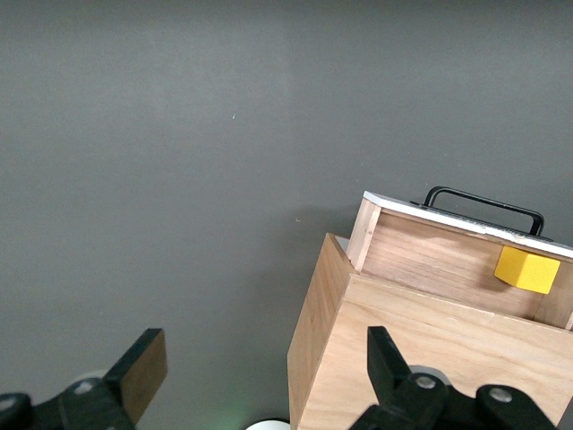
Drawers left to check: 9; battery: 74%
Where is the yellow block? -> The yellow block is in the open wooden drawer.
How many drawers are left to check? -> There are 9 drawers left to check.
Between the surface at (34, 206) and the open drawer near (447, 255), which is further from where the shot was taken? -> the surface at (34, 206)
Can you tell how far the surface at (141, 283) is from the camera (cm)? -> roughly 62.9 cm
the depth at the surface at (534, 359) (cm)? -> roughly 44.3 cm
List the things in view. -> Wooden box, drawer, black handle, yellow block, gripper fingers, grey surface
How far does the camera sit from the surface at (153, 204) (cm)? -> roughly 59.9 cm
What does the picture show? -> A robot gripper's black fingers are near a wooden box with an open drawer holding a yellow block, against a plain grey surface.
